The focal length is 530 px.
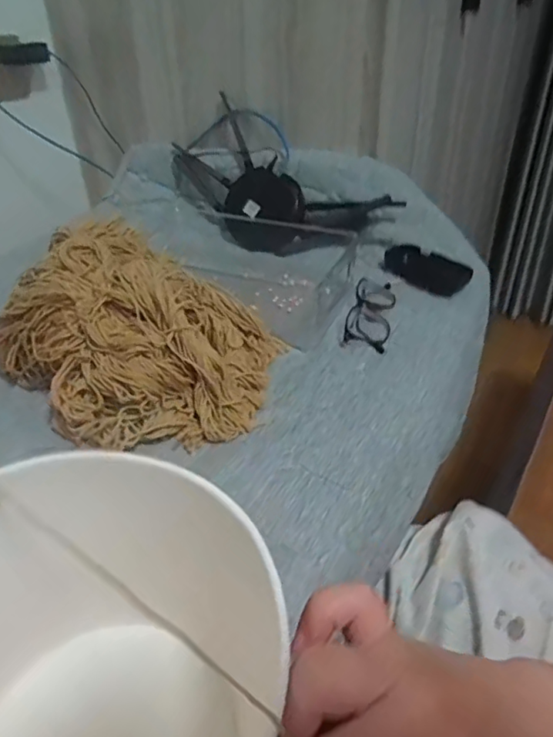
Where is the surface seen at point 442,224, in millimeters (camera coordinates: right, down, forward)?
(225, -195, 710)

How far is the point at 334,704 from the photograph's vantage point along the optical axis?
183 mm

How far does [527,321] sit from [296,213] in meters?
1.42

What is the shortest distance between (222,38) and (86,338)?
1.819 feet

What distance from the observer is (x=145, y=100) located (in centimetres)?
86.5

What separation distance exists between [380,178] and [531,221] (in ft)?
4.95

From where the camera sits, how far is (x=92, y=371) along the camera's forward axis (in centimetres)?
45.2

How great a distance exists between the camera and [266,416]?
0.47 m

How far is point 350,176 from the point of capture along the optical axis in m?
0.72

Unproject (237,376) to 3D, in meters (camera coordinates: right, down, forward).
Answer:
(-0.035, 0.007, 0.485)

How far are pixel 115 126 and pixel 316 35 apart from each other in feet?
1.37

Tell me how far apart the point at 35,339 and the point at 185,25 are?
0.57m

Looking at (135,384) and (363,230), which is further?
(363,230)

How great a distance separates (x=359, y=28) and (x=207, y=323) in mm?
442

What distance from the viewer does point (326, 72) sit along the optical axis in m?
0.70

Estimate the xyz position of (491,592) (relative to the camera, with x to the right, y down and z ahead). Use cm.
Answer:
(19.6, 20.3, 49.5)

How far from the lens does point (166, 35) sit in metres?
0.79

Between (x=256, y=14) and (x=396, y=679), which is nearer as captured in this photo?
(x=396, y=679)

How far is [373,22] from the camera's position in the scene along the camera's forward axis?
25.14 inches

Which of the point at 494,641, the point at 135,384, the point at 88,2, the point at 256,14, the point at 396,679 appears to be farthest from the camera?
the point at 88,2

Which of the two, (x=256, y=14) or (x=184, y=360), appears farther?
(x=256, y=14)

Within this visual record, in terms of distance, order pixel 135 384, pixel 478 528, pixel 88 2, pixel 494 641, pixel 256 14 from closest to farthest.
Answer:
pixel 135 384 < pixel 494 641 < pixel 478 528 < pixel 256 14 < pixel 88 2

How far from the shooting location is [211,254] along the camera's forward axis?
2.372 ft
